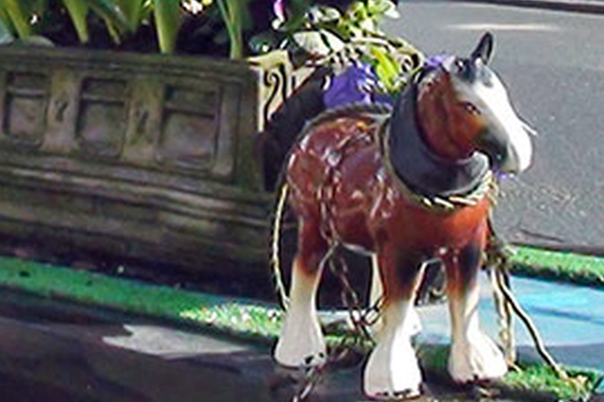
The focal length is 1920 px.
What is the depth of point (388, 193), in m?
1.93
